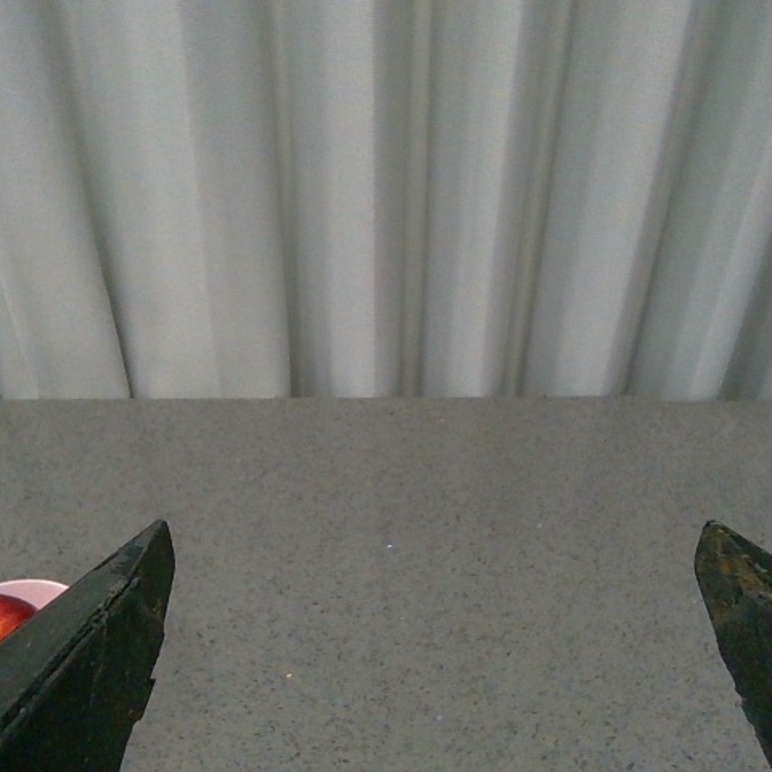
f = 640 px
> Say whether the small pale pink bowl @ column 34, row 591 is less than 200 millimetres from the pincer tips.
No
